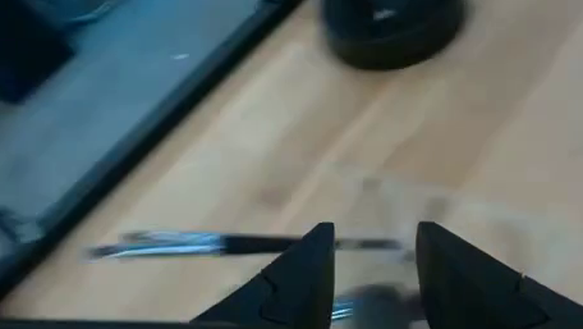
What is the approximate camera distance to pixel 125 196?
0.35 m

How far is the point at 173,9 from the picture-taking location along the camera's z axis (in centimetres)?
235.8

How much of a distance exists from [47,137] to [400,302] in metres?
2.22

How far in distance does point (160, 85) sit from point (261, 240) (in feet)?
6.23

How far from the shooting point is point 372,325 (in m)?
0.22

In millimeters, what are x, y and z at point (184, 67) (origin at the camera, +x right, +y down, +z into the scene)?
(-492, -452, 1980)

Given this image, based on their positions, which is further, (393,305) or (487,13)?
(487,13)

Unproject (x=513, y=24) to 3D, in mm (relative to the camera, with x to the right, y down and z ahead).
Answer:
(169, -106, 301)

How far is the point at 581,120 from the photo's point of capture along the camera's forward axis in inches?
9.37

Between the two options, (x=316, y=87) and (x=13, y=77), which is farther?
(x=13, y=77)

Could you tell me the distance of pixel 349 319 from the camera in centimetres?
22.4

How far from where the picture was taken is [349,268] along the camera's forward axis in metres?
0.24

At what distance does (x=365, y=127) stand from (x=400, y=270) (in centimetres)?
11.1

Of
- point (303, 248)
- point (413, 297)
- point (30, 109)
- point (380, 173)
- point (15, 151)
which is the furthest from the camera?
point (30, 109)

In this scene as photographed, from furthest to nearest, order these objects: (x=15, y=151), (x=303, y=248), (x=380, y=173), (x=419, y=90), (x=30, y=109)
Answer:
1. (x=30, y=109)
2. (x=15, y=151)
3. (x=419, y=90)
4. (x=380, y=173)
5. (x=303, y=248)

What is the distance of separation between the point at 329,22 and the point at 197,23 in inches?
78.85

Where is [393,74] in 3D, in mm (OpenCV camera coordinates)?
(79, -69, 317)

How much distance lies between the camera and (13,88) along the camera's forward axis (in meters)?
2.36

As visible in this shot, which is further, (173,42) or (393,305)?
(173,42)

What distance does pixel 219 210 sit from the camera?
30.3 centimetres

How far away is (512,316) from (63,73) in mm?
2705

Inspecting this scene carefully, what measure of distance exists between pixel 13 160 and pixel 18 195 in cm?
26.2

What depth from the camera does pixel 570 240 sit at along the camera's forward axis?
20.4cm
